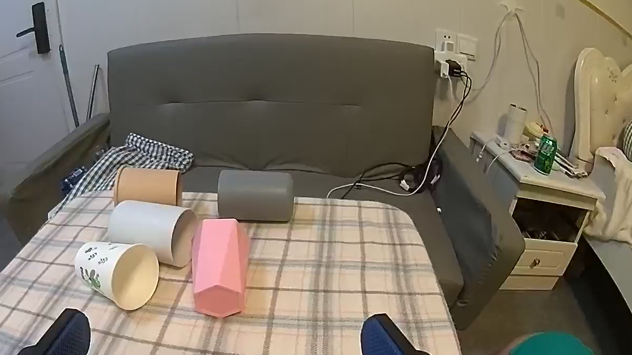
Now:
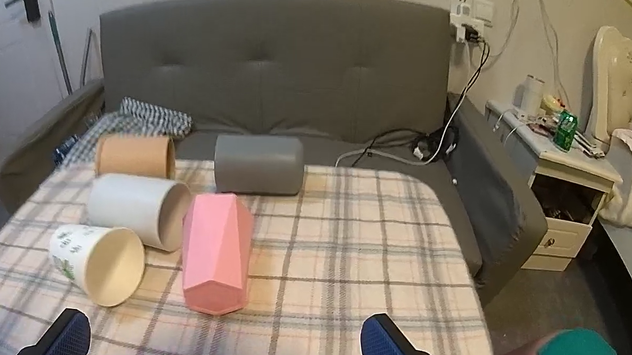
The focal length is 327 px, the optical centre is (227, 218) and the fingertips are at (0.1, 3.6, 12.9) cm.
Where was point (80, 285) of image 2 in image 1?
[105, 291]
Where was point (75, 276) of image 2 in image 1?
[101, 284]
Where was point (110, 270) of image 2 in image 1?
[130, 280]
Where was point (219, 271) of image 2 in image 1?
[223, 279]
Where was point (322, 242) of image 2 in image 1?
[309, 260]
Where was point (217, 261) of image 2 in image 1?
[221, 271]
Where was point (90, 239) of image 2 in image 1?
[115, 252]
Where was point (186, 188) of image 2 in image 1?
[194, 214]
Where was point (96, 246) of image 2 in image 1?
[120, 259]
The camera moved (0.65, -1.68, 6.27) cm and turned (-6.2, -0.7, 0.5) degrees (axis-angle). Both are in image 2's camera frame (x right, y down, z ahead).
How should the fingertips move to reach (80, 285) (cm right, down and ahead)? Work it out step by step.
Match in image 1: (105, 291)
Lens distortion: too large to triangulate
Depth ≈ 25.9 cm
Right of the camera ≈ -12.7 cm
Down from the camera ≈ 5.8 cm
Offset = (right, down, depth) - fingertips = (-12.7, 5.8, 25.9) - (0.1, 3.6, 12.9) = (-12.8, 2.2, 13.0) cm
Between the fingers? no
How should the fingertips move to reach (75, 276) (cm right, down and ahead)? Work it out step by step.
Match in image 1: (101, 284)
Lens distortion: too large to triangulate
Depth ≈ 26.0 cm
Right of the camera ≈ -13.2 cm
Down from the camera ≈ 5.1 cm
Offset = (right, down, depth) - fingertips = (-13.2, 5.1, 26.0) - (0.1, 3.6, 12.9) = (-13.3, 1.5, 13.1) cm
Between the fingers? no
